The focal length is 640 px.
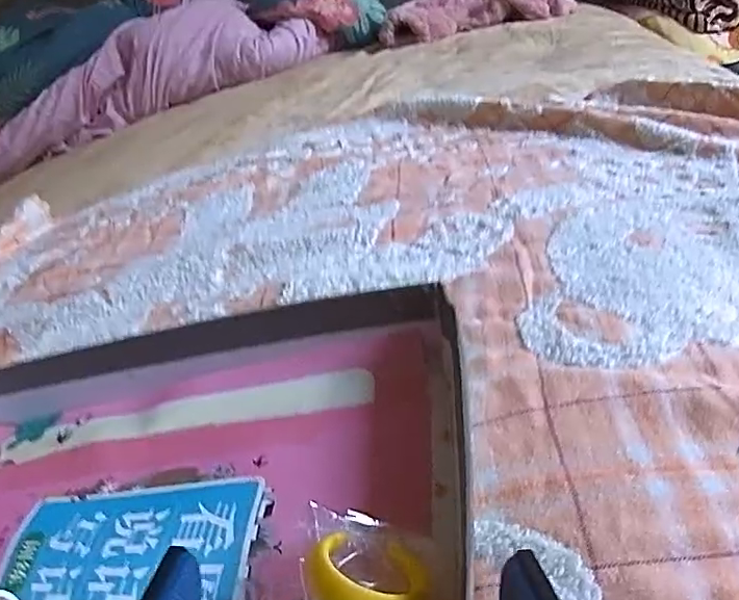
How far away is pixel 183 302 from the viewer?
423 mm

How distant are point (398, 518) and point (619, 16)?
1242mm

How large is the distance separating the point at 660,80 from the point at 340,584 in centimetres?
61.5

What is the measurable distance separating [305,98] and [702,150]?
693 mm

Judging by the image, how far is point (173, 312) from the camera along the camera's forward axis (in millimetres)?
412

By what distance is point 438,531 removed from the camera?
0.21m

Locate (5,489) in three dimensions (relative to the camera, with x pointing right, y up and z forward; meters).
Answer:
(-0.191, -0.093, 0.284)

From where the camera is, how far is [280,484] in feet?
0.81

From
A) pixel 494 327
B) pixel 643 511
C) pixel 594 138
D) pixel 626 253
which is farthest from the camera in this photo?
pixel 594 138

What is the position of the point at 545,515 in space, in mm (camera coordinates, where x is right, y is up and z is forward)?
(60, -71, 200)

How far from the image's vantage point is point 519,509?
0.677ft

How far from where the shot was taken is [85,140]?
139.7cm

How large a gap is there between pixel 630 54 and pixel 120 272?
0.73 metres

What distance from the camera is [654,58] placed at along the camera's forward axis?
77.6 cm

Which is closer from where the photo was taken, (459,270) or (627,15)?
(459,270)

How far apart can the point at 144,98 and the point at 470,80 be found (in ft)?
2.78

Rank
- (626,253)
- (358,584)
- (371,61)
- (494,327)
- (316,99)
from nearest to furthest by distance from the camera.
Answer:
(358,584), (494,327), (626,253), (316,99), (371,61)

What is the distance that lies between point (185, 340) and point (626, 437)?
8.29 inches

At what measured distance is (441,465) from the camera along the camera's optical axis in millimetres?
234

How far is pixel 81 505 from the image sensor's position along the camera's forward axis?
0.845 feet

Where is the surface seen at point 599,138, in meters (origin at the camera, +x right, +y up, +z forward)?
(0.201, 0.148, 0.530)

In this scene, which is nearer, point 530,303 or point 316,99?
point 530,303

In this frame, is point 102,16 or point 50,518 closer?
point 50,518
